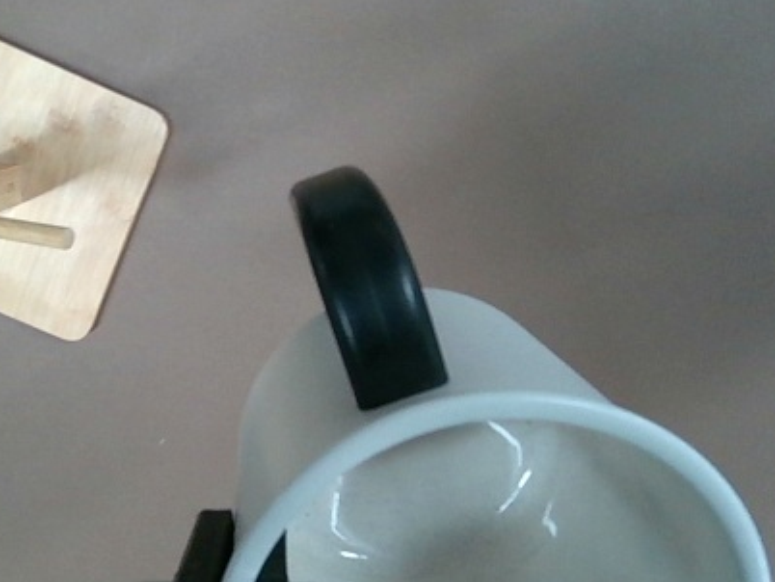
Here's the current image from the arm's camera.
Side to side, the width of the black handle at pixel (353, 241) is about 1.5 centimetres.
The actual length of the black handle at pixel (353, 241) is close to 3.7 centimetres.
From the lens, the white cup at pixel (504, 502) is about 19.9 centimetres away.
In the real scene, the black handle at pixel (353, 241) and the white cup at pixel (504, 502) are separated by 11.7 centimetres, point to point.
